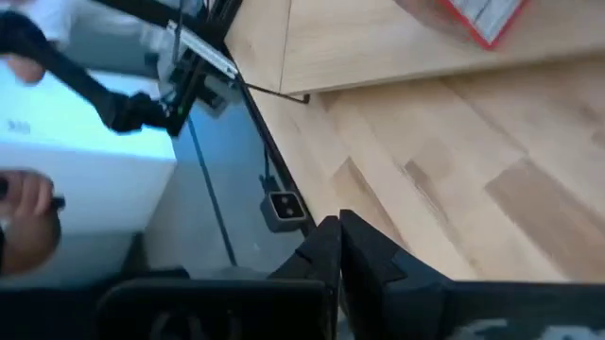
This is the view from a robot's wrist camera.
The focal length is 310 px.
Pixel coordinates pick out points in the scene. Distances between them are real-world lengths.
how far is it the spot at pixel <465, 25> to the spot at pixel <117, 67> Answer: 128.2 centimetres
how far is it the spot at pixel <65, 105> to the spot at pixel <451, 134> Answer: 328.0 centimetres
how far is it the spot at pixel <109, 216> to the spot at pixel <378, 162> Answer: 366.8 centimetres
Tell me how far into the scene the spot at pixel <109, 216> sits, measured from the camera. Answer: 322.7 centimetres
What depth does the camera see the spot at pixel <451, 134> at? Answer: 27.8 centimetres
